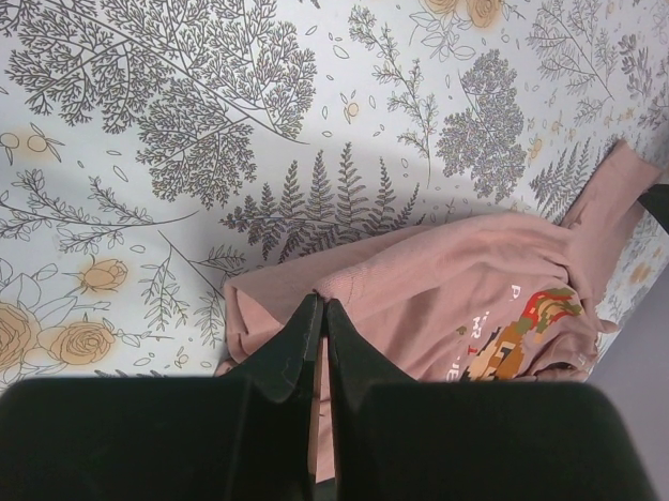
- Is the point at [78, 373] less than 20 inches from the camera? Reply YES or NO.
- YES
- Quick check: how far is the point at [283, 15] from the point at [223, 260]? In inches, please.
- 5.1 inches
- Tell me how far into the scene the point at [513, 319] sits, measured from the camera. In inches, please.
- 18.2 inches
